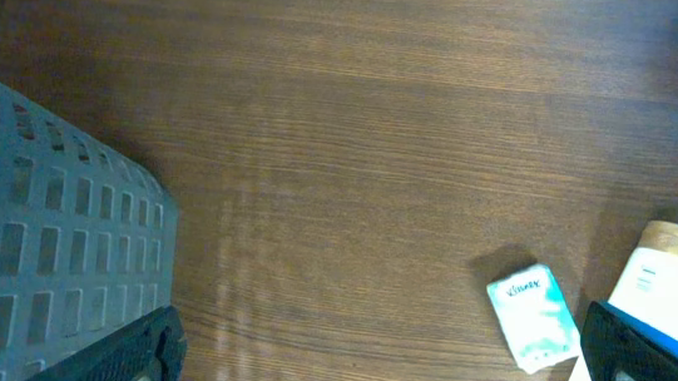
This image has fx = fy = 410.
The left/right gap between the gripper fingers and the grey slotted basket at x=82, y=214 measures 0.197 meters to the left.
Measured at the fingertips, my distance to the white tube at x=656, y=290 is 0.313 meters.
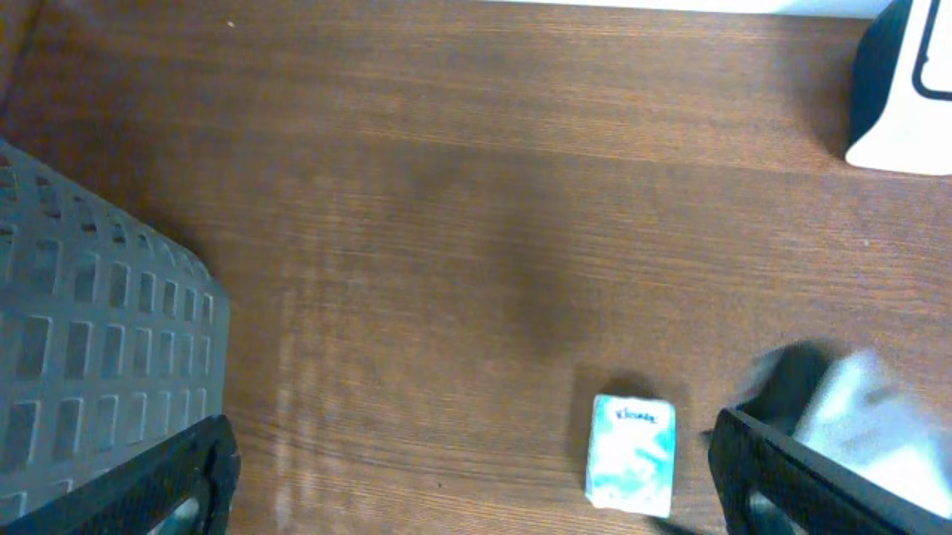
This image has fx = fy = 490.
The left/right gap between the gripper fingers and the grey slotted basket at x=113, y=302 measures 0.197 meters to the left.
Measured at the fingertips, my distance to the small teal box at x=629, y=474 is 0.280 meters.
